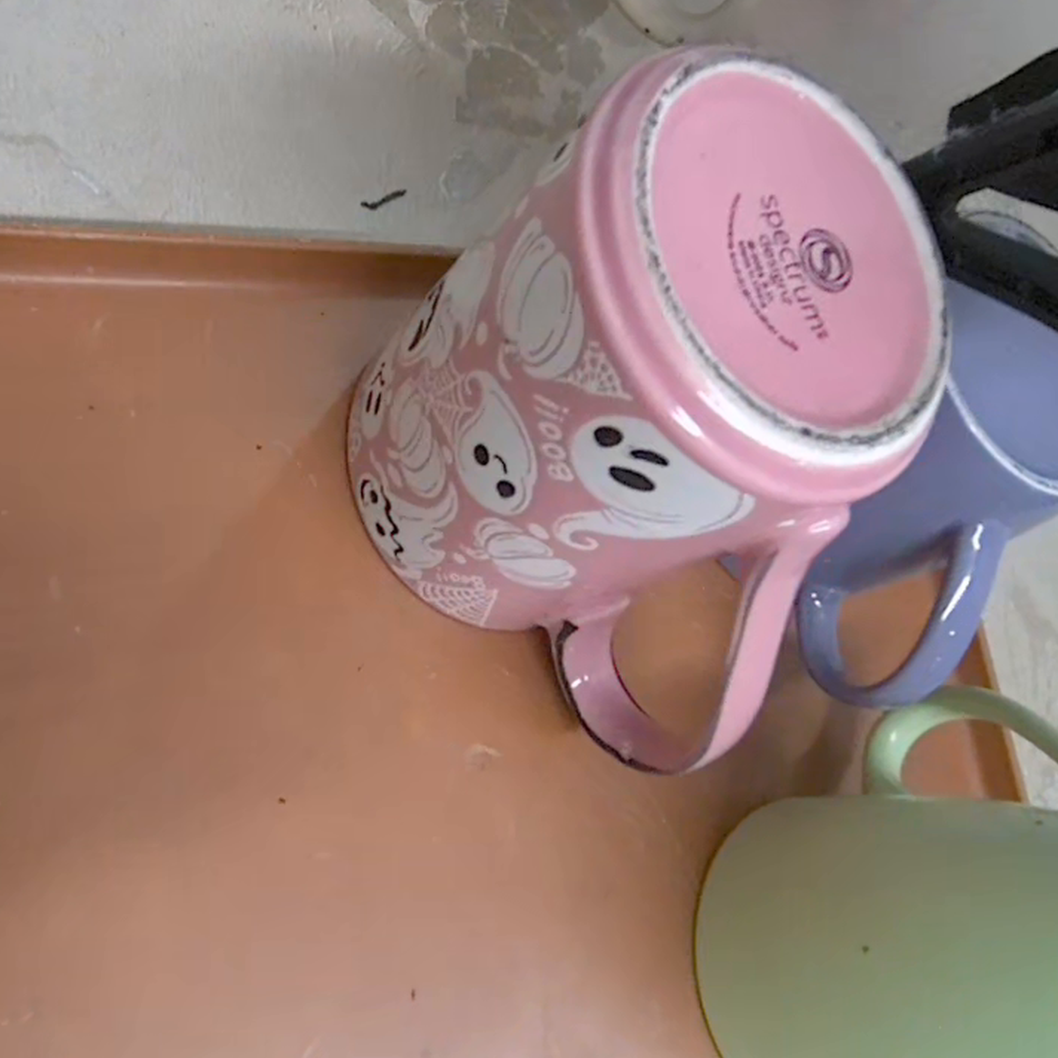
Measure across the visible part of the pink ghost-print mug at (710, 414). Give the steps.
Actual size ~ 8.3 cm
Edge pixels: (491, 238), (844, 522)
Size in pixels = sqrt((844 - 491)**2 + (522 - 238)**2) = 453 px
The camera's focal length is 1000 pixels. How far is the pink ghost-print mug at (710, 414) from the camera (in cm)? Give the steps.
Distance from the camera = focal length * actual size / size in pixels = 1000 * 8.3 / 453 = 18.3 cm
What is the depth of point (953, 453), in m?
0.242
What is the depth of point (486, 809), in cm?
26.1
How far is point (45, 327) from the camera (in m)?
0.245
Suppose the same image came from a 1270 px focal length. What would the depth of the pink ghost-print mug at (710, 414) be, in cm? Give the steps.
Distance from the camera = focal length * actual size / size in pixels = 1270 * 8.3 / 453 = 23.3 cm
